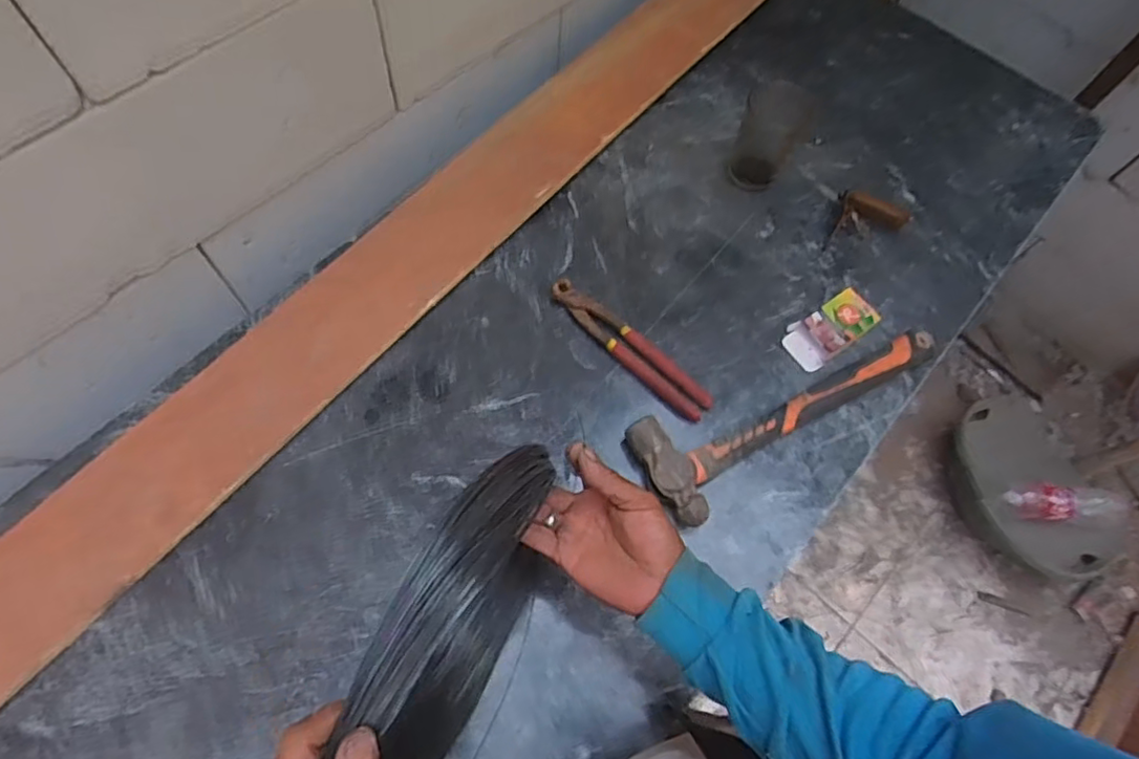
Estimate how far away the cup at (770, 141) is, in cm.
80.5
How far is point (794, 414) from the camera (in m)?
0.69
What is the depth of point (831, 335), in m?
0.75
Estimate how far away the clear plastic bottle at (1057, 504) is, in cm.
153.4
